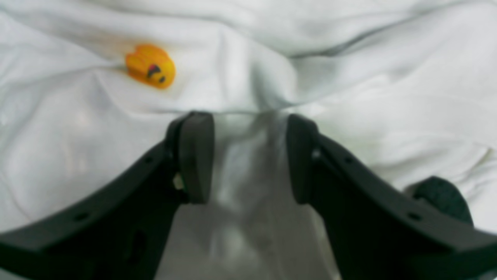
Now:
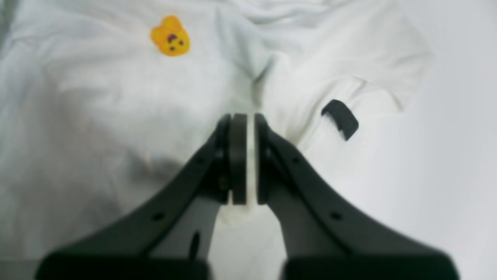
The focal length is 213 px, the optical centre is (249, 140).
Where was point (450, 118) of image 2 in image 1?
out of view
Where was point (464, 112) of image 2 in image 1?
out of view
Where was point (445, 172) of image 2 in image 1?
out of view
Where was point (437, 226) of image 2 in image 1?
out of view
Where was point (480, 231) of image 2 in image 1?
out of view
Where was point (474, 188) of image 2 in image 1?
out of view
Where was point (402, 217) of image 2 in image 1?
out of view
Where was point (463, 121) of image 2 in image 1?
out of view
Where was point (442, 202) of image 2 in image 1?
out of view
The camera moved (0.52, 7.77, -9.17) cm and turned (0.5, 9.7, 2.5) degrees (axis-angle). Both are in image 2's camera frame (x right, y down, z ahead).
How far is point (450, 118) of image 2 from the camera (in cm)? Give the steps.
Match in image 1: out of view, so can't triangulate
Depth by eye ≈ 22.7 cm
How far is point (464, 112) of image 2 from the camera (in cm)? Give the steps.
Match in image 1: out of view, so can't triangulate
Depth by eye ≈ 22.8 cm
